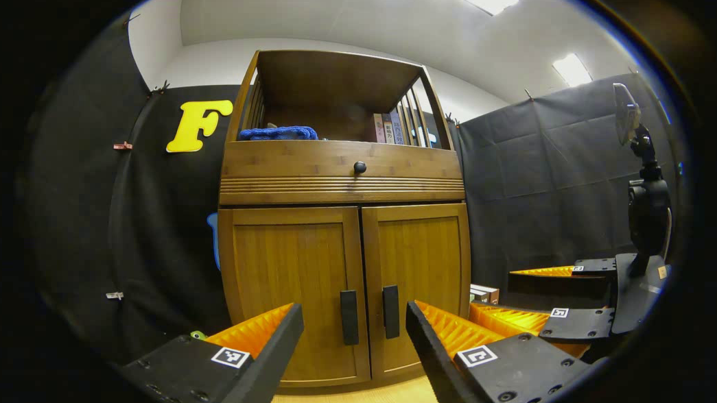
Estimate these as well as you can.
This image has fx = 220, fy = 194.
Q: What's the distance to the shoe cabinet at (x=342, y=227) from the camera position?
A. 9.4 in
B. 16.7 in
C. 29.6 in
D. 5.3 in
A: B
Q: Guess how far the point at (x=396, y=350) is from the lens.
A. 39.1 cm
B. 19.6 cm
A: A
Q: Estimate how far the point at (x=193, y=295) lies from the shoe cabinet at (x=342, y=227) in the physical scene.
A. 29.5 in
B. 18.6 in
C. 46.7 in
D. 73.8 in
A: A
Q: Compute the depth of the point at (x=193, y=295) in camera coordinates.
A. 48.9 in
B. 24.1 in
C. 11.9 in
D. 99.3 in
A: B
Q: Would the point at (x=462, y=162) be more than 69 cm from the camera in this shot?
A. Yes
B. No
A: A
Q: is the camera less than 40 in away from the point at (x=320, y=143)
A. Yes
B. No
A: A
